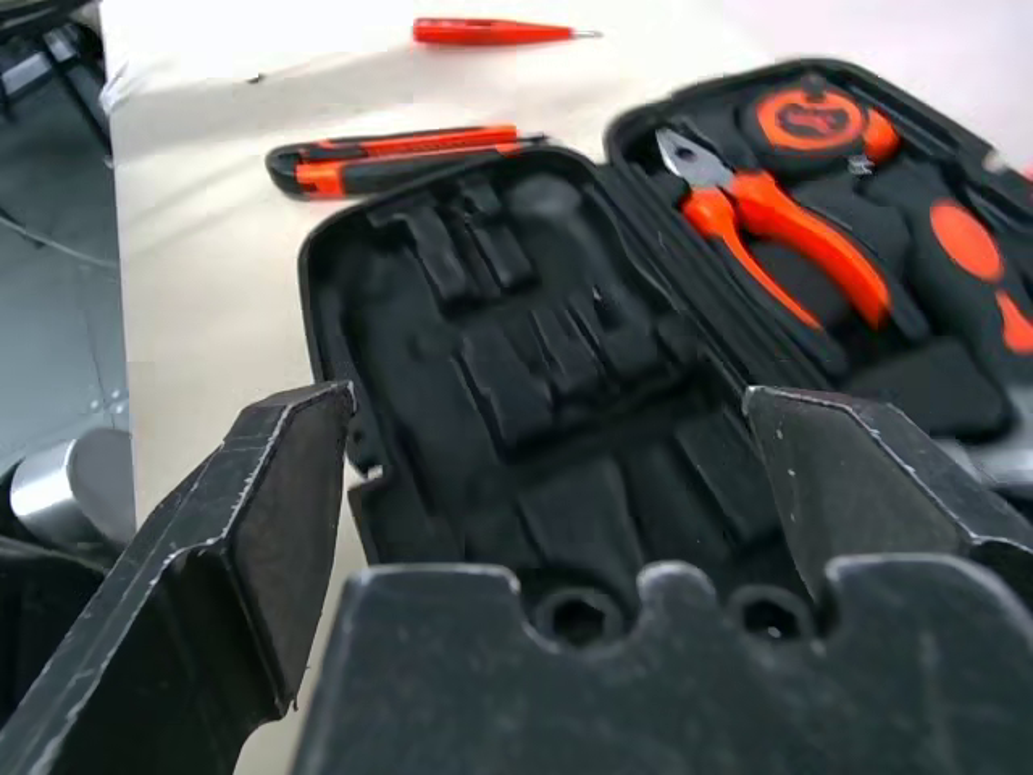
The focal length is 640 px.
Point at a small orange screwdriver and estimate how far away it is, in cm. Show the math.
Position in the image: (428, 31)
Opposite edges: (414, 32), (599, 32)
Size in pixels = 599 - 414 = 185 px
Physical size ≈ 12.0 cm
Distance from the camera = focal length · physical size / size in pixels = 640 · 12.0 / 185 = 41.5 cm
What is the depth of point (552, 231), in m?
0.277
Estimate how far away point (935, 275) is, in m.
0.231
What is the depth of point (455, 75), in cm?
39.9
